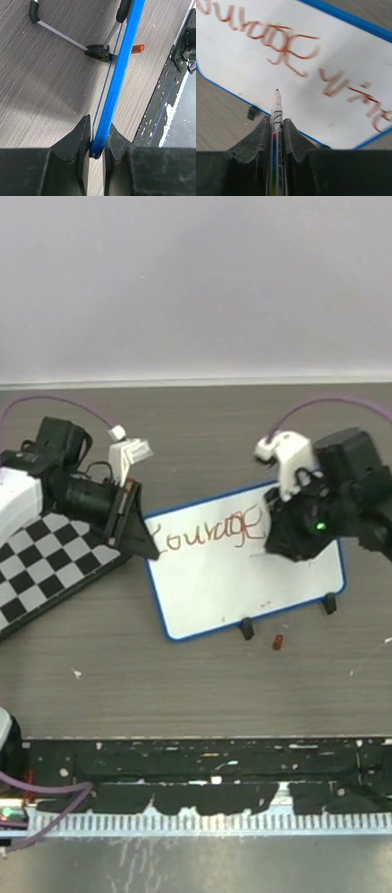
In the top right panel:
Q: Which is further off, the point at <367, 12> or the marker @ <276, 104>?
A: The point at <367, 12> is deeper.
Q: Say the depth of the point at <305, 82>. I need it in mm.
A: It's 212 mm away.
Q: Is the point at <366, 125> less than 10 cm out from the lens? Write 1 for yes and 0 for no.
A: 0
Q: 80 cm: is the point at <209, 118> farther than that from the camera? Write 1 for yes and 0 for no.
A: 0
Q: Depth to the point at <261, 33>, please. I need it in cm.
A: The camera is 18.9 cm from the point at <261, 33>.
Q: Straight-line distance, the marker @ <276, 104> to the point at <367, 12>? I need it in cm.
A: About 25.3 cm apart.
